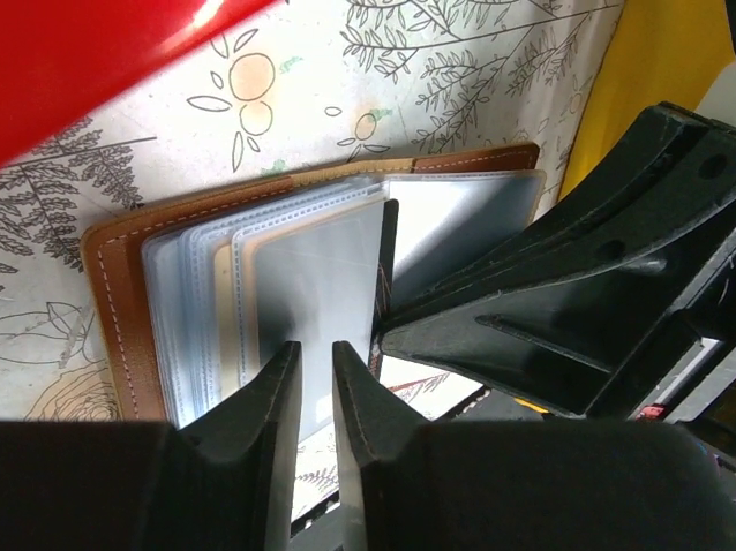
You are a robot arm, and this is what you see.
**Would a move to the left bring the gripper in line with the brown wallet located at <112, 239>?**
Yes.

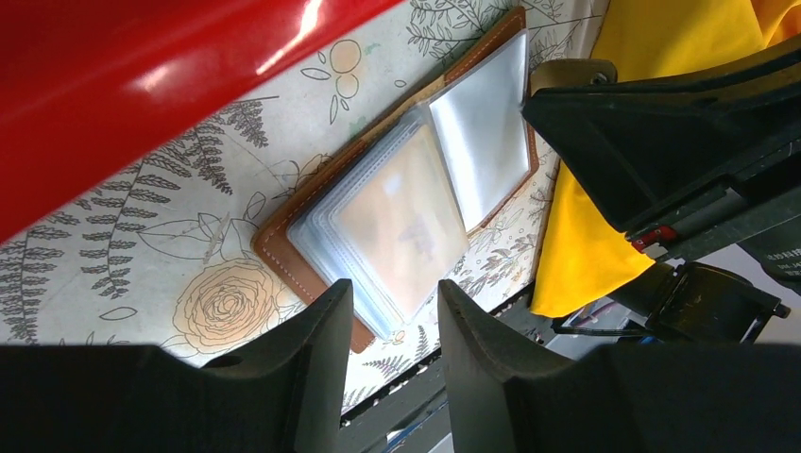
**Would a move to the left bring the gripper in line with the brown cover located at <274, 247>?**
Yes.

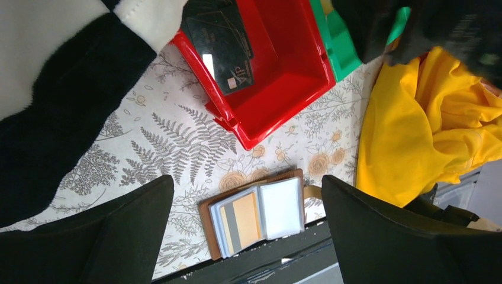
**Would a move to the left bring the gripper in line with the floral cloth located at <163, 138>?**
Yes.

